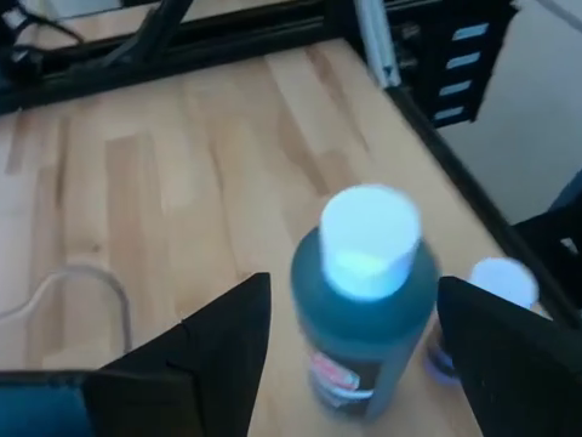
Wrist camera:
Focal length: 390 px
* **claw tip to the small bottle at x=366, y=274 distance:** 0.7 cm
